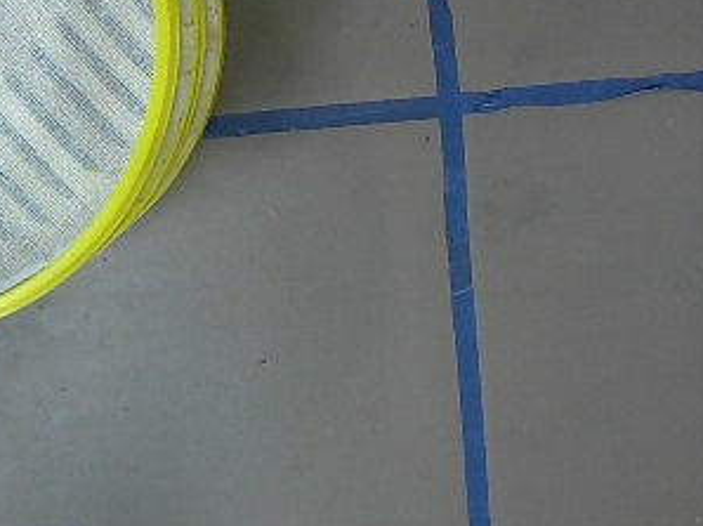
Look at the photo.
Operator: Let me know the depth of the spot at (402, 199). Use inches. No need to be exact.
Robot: 19 in.
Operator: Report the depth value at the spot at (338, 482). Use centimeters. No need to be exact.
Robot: 52 cm.
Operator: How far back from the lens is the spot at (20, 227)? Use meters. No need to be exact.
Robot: 0.40 m.
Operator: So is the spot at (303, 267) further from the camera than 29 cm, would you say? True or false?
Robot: True.
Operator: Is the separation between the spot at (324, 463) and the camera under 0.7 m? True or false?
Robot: True.
